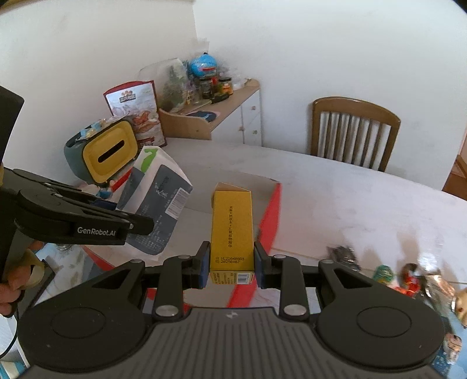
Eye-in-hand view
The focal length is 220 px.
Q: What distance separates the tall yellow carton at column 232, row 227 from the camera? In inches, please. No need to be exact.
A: 5 in
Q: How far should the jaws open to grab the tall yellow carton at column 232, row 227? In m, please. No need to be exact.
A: 0.03 m
